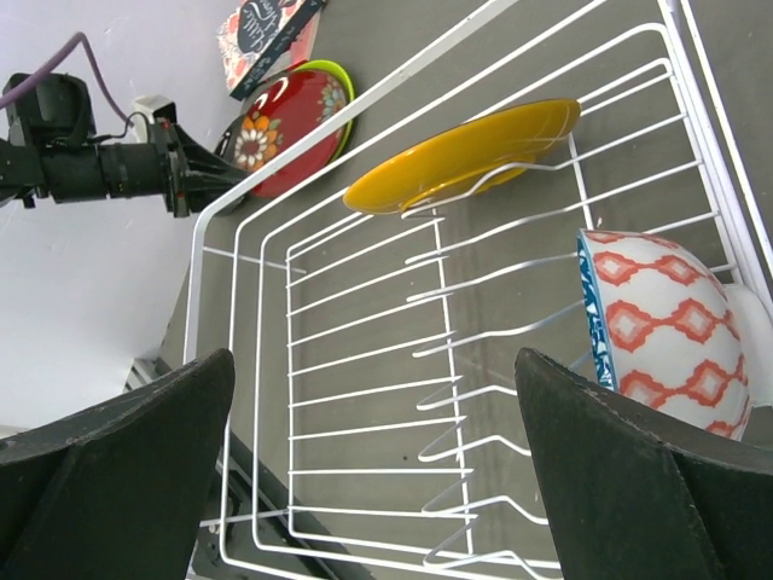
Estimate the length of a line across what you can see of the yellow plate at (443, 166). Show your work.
True size ≈ 14.1 cm
Edge pixels: (349, 207), (580, 108)
Apparent size = √((580 - 349)² + (207 - 108)²) = 251 px
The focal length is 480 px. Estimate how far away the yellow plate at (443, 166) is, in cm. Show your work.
Depth = focal length × true size / apparent size = 480 × 14.1 / 251 = 27.0 cm
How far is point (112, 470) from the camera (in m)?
0.081
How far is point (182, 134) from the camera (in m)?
0.536
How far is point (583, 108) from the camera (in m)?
0.328
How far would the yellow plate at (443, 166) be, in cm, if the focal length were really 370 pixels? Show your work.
Depth = focal length × true size / apparent size = 370 × 14.1 / 251 = 20.8 cm
